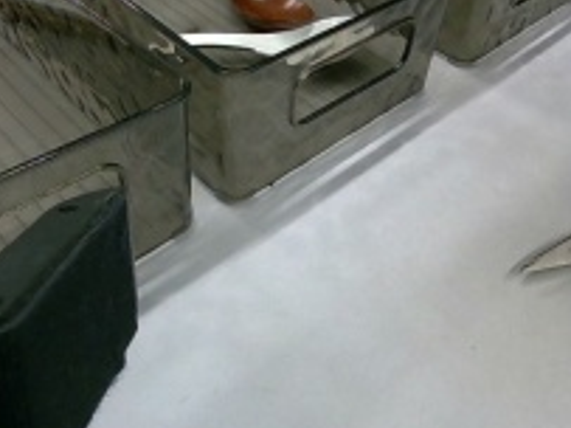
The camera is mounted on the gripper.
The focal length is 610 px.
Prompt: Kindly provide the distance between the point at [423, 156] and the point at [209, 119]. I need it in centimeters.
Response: 12 centimeters

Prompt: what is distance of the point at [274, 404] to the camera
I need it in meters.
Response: 0.23 meters

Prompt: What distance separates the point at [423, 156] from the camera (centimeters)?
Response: 32 centimeters

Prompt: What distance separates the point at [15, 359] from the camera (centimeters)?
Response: 7 centimeters

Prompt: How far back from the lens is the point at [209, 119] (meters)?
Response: 0.26 meters

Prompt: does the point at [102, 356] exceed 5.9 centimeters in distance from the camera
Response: yes

